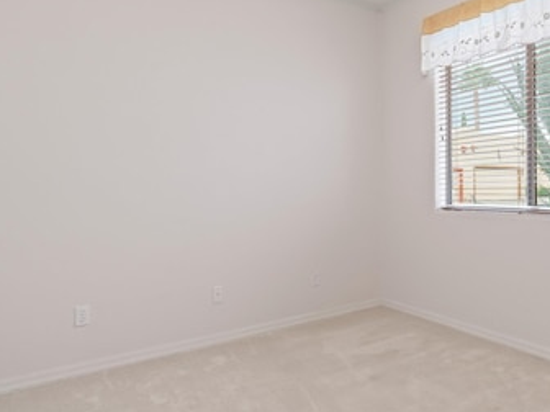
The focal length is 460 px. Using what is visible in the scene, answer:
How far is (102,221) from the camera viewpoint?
2930 millimetres

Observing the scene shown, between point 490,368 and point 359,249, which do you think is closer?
point 490,368

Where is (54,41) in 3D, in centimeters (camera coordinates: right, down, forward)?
(-116, -91, 276)

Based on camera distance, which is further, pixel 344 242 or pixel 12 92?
pixel 344 242

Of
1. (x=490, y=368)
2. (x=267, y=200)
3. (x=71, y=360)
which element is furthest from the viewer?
(x=267, y=200)

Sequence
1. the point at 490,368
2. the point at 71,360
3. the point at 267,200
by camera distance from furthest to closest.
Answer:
the point at 267,200 > the point at 71,360 > the point at 490,368

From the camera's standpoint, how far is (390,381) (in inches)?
94.6

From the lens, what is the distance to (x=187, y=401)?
2.42m

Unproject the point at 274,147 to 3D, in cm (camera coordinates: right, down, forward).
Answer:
(2, -43, 341)

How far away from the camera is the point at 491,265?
112 inches

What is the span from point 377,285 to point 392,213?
2.13ft

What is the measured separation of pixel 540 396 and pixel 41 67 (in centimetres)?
310

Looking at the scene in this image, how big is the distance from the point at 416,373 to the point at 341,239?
144 centimetres

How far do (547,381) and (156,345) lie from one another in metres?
2.29

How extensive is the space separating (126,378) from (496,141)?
2.66 metres

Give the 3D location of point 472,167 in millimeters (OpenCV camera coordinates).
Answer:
(1442, -278, 3093)

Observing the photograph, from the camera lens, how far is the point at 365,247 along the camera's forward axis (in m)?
3.84

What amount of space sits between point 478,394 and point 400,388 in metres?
0.39

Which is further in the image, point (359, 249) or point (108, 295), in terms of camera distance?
point (359, 249)

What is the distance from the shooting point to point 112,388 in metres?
2.66

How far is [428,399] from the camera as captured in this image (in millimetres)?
2163

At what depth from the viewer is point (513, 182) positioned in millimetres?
2756

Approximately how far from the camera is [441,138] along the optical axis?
10.9 feet
